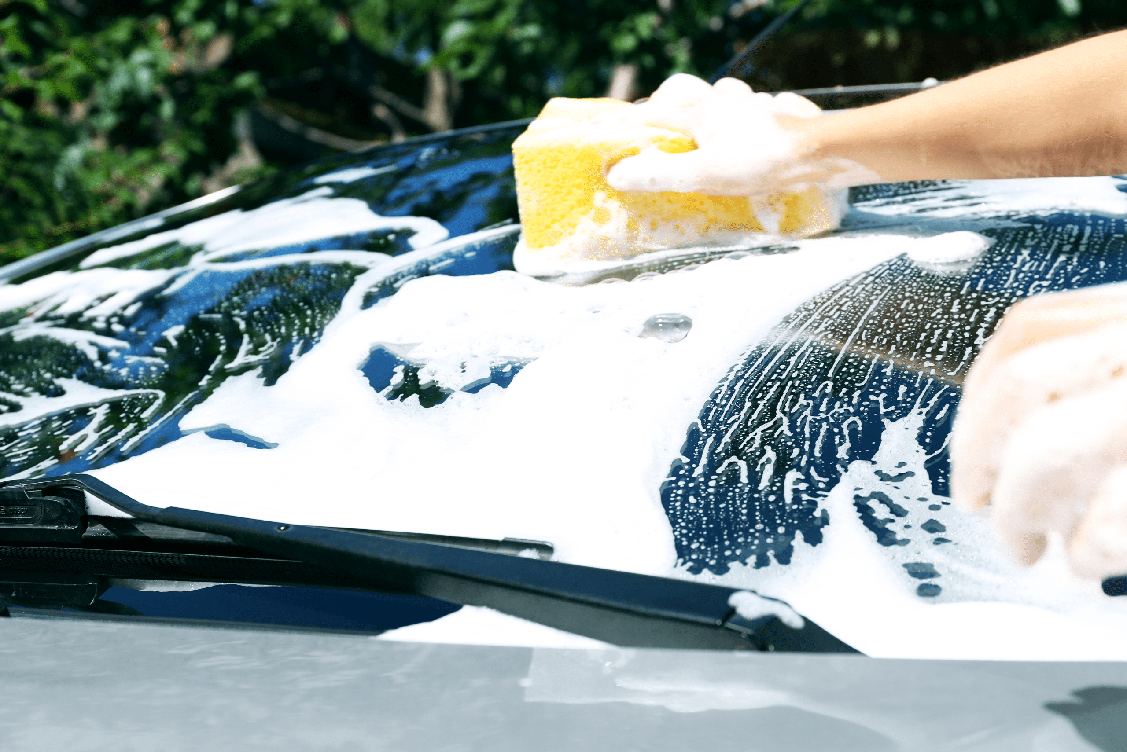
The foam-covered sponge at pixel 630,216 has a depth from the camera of 29.5 inches.
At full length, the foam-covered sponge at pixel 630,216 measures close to 7.3 inches.
